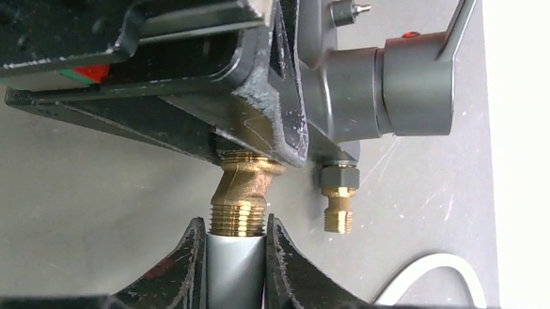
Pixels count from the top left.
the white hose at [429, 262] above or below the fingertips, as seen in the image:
Below
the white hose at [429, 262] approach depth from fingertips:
116 mm
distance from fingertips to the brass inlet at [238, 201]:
30 mm
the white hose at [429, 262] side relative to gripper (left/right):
Right
